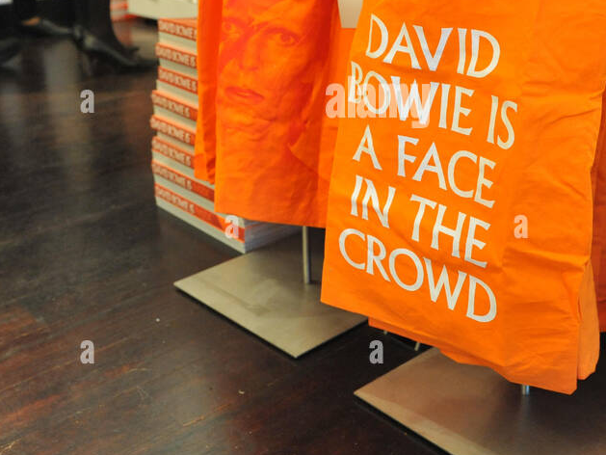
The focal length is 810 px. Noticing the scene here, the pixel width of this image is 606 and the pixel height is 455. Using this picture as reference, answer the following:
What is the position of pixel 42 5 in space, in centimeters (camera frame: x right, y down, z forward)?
(-141, -121, 444)

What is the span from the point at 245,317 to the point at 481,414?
488mm

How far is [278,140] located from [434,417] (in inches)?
19.1

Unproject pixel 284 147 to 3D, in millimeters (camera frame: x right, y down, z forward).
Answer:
(-28, -130, 1292)

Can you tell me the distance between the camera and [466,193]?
0.94 meters

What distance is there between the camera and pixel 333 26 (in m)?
1.25

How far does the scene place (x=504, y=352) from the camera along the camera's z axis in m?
0.93

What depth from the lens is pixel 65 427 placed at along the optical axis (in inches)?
49.2

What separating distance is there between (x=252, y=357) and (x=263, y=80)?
46 centimetres

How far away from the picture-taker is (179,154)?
74.5 inches

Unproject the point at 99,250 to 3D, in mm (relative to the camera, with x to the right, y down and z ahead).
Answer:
(-439, 45, 1820)

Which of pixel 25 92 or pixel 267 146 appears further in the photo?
pixel 25 92

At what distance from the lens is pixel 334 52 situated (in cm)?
125

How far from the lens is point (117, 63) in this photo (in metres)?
3.26

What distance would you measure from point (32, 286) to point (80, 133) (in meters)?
1.01

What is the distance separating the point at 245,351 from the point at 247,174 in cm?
31

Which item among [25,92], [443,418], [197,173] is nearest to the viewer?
[443,418]

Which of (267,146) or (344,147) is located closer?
(344,147)

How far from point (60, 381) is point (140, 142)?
4.03ft

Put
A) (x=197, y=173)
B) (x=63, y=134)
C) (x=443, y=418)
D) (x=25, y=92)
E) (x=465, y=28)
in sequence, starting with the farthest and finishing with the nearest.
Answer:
(x=25, y=92) → (x=63, y=134) → (x=197, y=173) → (x=443, y=418) → (x=465, y=28)

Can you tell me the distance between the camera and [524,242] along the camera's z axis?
90 centimetres

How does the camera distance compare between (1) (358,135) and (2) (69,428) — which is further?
(2) (69,428)

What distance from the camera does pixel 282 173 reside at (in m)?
1.31
